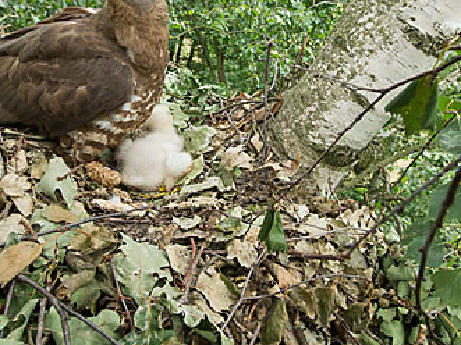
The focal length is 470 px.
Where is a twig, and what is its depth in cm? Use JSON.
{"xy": [49, 295], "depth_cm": 39.7}
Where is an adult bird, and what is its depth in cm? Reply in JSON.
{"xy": [85, 66], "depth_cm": 74.8}
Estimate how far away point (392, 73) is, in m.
0.60
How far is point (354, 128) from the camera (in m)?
0.64
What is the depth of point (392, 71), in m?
0.60
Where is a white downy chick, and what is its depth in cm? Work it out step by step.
Location: (153, 155)
Edges: (139, 188), (170, 113)
Size in the image = sqrt((170 - 139)^2 + (188 - 113)^2) = 81 px
Actual size: about 12.9 cm
Distance from the camera = focal length * actual size / size in the image = 470 * 12.9 / 81 = 74.9 cm
